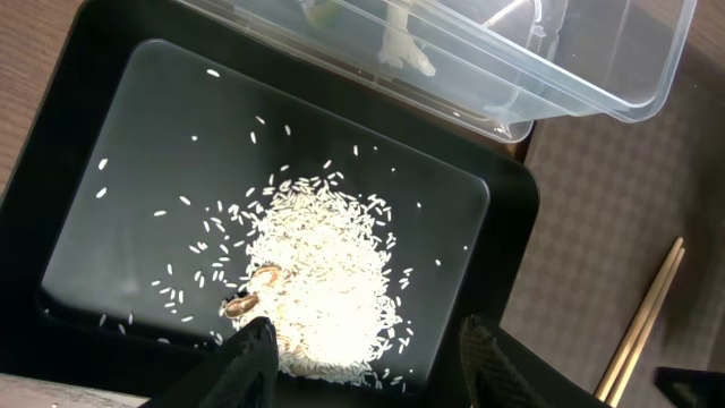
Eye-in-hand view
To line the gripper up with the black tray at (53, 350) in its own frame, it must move 7.4 cm down.
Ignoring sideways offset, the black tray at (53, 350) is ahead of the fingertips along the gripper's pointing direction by 6.1 cm.
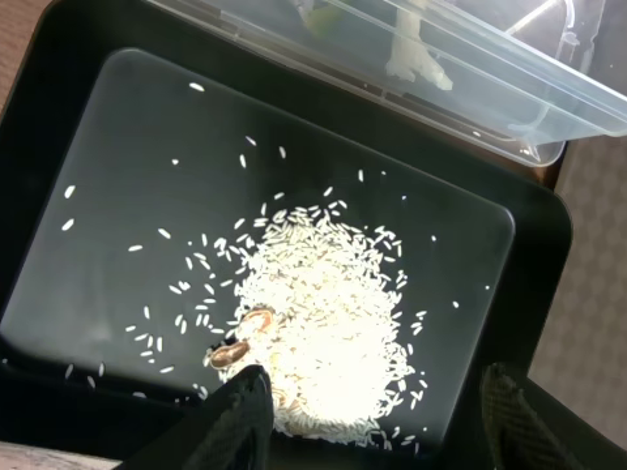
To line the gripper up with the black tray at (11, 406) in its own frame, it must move 7.5 cm down.
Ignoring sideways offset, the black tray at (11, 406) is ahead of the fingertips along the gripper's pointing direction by 6.0 cm.
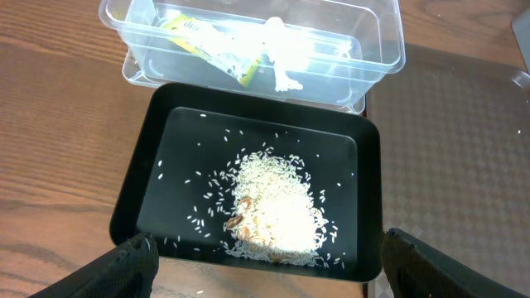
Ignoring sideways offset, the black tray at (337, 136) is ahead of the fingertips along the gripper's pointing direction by 25.8 cm.
